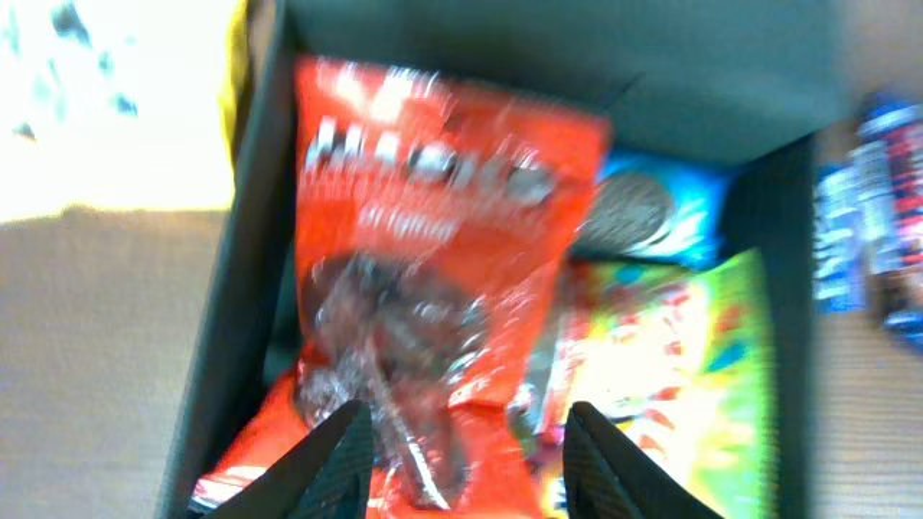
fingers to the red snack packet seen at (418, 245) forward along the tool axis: 0.065m
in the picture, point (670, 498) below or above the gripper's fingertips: below
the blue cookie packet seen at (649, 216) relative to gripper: 0.077m right; 0.003m up; 0.111m forward
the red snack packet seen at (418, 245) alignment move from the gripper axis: 0.014m left; 0.011m up
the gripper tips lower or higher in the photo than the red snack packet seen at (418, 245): lower
